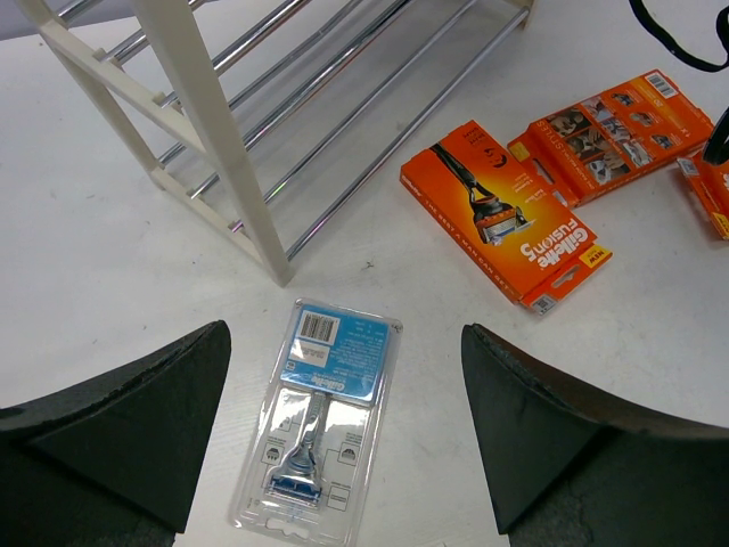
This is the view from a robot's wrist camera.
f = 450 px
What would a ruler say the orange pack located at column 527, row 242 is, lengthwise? roughly 19.2cm
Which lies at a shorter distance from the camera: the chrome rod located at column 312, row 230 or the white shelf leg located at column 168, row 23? the white shelf leg
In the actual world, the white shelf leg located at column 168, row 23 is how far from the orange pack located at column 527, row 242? roughly 34.3cm
